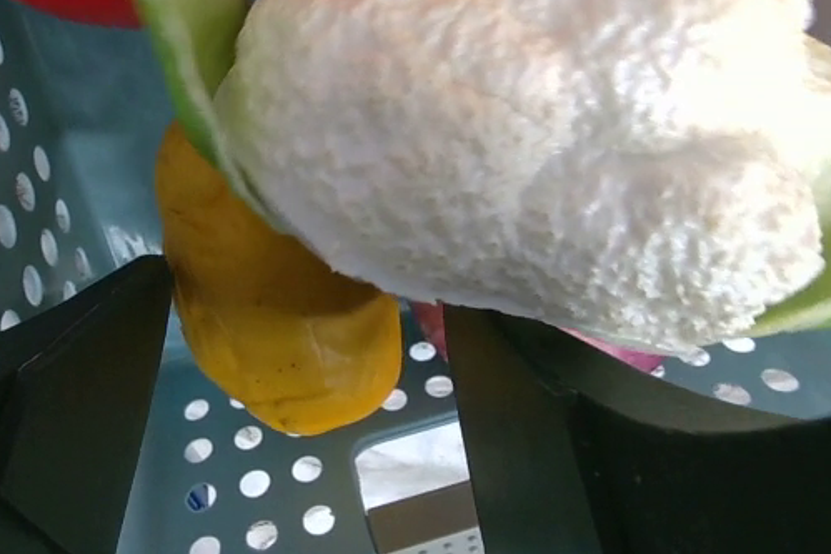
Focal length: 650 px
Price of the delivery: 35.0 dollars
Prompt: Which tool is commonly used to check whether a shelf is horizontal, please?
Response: A spirit level

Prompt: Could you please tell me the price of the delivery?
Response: 35.0 dollars

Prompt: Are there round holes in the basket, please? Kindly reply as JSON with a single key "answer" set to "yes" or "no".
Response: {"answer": "yes"}

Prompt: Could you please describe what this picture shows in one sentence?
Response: A cauliflower with green leaves and a smooth yellow object sit in a blue-green basket with round holes, with the dark fingers of a gripper reaching in.

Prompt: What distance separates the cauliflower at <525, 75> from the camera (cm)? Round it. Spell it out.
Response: Eight centimetres

